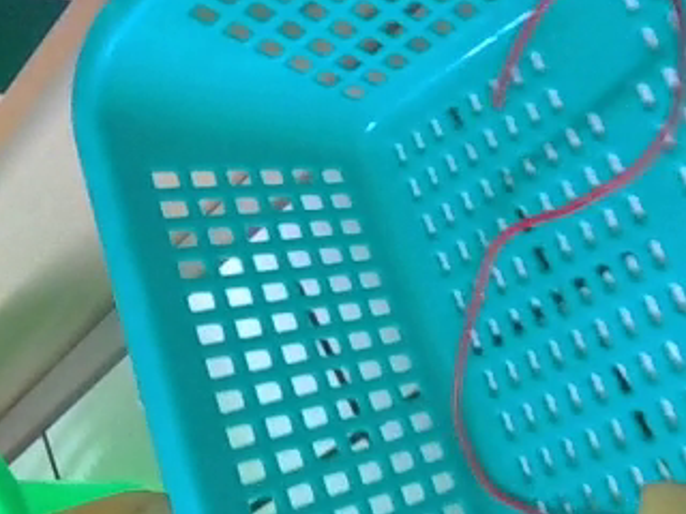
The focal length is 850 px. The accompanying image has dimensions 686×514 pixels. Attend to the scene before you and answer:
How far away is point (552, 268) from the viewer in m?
0.277

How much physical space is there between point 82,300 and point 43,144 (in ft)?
0.459

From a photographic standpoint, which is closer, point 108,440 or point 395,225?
point 395,225

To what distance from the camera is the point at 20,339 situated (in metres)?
0.452

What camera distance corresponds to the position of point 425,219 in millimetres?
310

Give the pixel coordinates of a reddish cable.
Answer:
(459, 384)

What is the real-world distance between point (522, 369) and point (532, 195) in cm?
5.8

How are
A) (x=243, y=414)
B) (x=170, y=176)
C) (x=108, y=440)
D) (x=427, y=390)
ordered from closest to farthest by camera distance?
1. (x=243, y=414)
2. (x=170, y=176)
3. (x=427, y=390)
4. (x=108, y=440)

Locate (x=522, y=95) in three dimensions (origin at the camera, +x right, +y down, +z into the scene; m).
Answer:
(0.061, -0.055, 0.285)

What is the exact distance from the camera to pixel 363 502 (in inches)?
10.42

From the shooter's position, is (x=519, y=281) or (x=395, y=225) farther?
(x=395, y=225)

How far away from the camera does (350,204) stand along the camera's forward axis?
0.311 meters

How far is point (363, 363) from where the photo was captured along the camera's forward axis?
0.962 feet

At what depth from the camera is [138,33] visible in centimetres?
26.1

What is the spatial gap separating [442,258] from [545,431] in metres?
0.070

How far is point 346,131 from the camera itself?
1.037ft

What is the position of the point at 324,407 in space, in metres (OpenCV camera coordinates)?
(-0.005, 0.047, 0.269)
